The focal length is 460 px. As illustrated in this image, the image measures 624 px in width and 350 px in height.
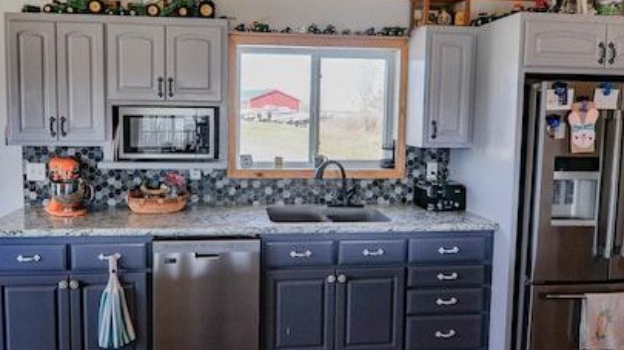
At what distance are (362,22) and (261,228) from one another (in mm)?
1657

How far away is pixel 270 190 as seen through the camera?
10.7ft

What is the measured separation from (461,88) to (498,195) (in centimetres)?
73

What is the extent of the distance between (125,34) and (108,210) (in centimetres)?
114

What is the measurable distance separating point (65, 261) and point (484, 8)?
10.6 feet

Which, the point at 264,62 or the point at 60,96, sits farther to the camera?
the point at 264,62

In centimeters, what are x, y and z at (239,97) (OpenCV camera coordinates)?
(-52, -55, 324)

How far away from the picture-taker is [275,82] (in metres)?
3.31

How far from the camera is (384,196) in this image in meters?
3.43

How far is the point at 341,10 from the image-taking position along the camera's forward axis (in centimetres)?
324

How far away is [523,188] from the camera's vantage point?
2.75 meters

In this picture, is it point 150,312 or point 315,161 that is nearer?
point 150,312

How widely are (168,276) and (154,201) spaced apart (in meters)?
0.56

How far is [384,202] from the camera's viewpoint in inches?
135

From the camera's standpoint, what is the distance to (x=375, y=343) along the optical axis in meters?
2.87

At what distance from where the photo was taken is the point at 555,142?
8.58 feet

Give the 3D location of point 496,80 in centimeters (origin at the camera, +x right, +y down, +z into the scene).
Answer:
(111, -57, 286)

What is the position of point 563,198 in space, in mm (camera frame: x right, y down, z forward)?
(1408, 123, 2742)

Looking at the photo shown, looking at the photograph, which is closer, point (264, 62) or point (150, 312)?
point (150, 312)

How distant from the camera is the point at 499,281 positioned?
290 cm

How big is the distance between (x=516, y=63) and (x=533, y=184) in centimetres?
68
